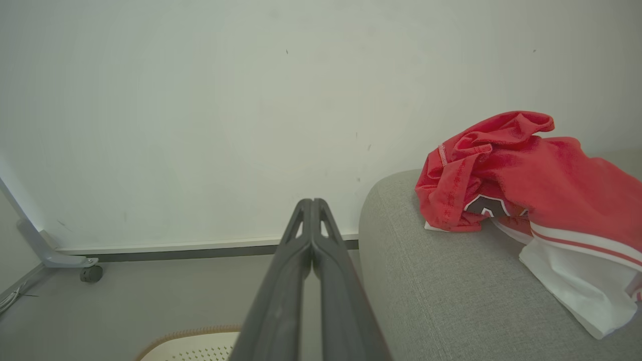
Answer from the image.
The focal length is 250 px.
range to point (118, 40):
53.9 centimetres.
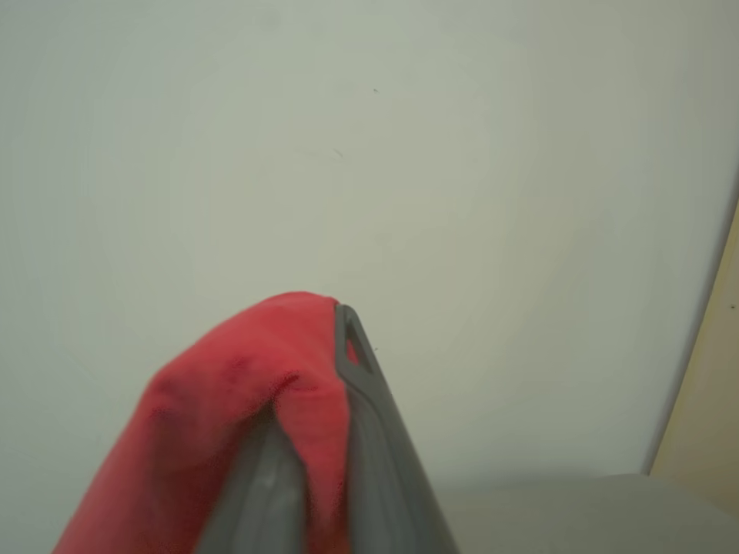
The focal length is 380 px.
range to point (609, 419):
83.5 centimetres.
